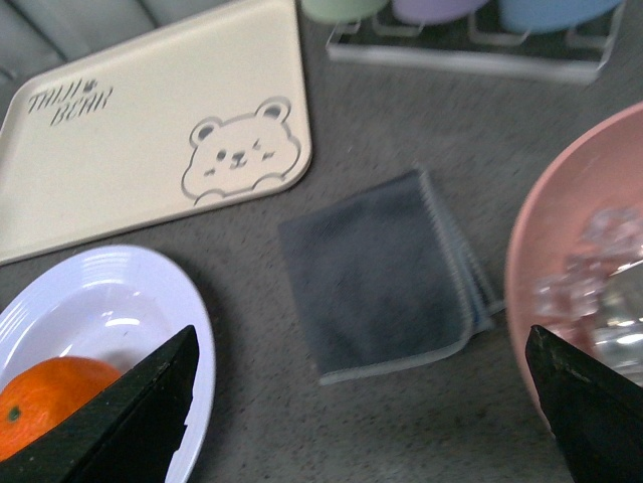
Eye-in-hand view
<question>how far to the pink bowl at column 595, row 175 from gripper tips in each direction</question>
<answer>12.1 cm right, then 0.5 cm up, then 10.4 cm forward</answer>
